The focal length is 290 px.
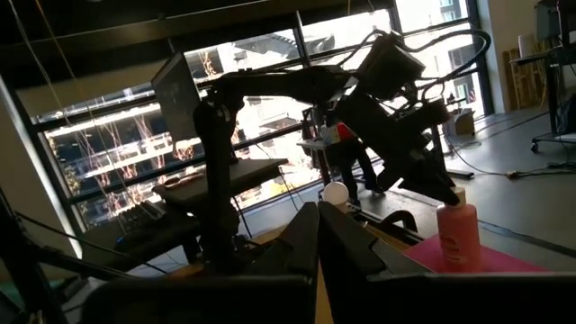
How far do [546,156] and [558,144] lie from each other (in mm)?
353

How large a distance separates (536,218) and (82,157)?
4283 mm

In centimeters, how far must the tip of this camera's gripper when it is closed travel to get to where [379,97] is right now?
32.6

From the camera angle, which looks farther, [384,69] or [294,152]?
[294,152]

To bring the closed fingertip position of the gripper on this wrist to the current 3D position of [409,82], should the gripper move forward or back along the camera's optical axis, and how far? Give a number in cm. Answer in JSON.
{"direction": "forward", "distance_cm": 28.2}

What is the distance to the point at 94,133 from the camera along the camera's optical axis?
10.710 ft

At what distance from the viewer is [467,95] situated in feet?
15.874

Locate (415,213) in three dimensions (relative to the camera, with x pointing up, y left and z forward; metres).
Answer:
(-0.457, -1.081, 2.589)

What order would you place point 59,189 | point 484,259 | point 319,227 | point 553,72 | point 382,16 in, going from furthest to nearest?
point 382,16, point 59,189, point 553,72, point 484,259, point 319,227

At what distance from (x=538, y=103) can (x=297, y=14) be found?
4053 mm

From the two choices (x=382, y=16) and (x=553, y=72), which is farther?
(x=382, y=16)

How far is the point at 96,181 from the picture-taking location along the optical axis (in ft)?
10.915

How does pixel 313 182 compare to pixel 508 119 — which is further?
pixel 508 119

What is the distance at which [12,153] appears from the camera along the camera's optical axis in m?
2.857

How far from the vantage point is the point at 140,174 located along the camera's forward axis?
11.298 feet

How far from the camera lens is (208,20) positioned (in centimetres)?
340.2

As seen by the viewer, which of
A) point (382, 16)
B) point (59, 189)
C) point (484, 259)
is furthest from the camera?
point (382, 16)

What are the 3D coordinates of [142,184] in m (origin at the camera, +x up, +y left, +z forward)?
(-0.268, 1.804, 3.456)

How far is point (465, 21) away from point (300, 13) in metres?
2.928

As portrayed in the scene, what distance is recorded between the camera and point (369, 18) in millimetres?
4187

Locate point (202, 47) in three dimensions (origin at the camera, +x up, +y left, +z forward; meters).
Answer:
(1.385, 1.095, 3.489)

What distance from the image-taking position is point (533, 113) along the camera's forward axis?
4323 millimetres

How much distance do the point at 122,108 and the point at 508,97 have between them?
5.724 m

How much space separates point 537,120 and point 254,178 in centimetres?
463.5

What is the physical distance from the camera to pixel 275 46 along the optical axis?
3.763 metres

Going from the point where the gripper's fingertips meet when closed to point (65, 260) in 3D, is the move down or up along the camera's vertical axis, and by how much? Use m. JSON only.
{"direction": "down", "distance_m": 0.180}

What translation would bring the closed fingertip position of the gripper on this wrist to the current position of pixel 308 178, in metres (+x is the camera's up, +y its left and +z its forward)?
(-0.196, -0.179, 3.770)
